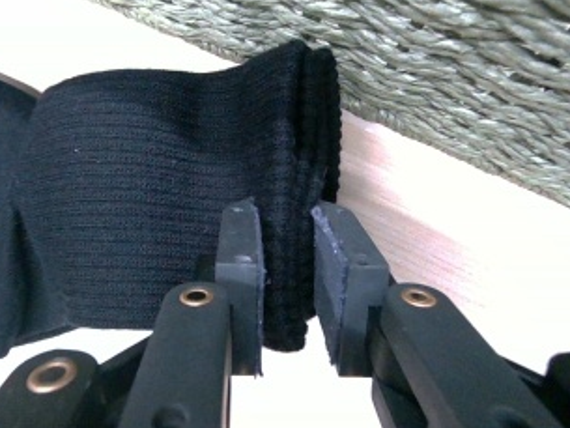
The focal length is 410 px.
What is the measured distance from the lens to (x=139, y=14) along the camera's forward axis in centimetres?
14.8

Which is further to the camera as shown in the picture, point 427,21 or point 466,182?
point 466,182

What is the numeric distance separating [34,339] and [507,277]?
166 mm

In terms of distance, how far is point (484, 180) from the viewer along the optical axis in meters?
0.151

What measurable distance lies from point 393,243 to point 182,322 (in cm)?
10.1

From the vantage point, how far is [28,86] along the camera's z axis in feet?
0.501

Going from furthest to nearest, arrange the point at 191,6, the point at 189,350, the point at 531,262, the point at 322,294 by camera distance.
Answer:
the point at 531,262 > the point at 191,6 > the point at 322,294 > the point at 189,350

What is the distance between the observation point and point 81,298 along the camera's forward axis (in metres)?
0.098

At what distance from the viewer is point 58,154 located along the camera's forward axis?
4.09 inches

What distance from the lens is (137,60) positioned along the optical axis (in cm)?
15.5

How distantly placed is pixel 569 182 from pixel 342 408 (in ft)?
0.335

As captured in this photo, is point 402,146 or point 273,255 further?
point 402,146

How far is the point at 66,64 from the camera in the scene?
154 mm

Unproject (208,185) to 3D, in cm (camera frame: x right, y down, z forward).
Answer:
(-2.0, -0.7, 10.2)

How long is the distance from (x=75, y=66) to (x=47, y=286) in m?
0.088

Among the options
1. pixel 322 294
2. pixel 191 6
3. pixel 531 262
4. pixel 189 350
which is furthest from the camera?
pixel 531 262

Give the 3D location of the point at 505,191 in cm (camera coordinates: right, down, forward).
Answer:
(7.8, -0.8, 15.1)

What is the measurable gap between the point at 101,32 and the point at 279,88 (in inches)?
4.10

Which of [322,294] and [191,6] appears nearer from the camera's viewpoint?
[322,294]

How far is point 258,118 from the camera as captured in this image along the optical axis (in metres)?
0.098

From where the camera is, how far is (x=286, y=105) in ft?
0.310

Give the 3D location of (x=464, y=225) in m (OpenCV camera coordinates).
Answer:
(0.063, 0.004, 0.149)

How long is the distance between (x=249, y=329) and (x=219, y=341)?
0.016 meters
